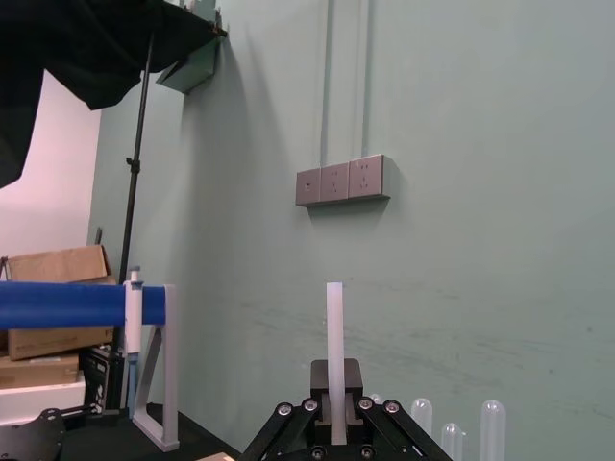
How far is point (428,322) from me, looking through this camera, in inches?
The camera is 28in from point (428,322).
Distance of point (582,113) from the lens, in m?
It's about 0.57m away.
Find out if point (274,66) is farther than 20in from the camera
Yes
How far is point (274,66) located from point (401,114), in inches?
21in or so.
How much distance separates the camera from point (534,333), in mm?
About 587mm from the camera.
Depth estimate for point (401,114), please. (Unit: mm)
Around 811mm.
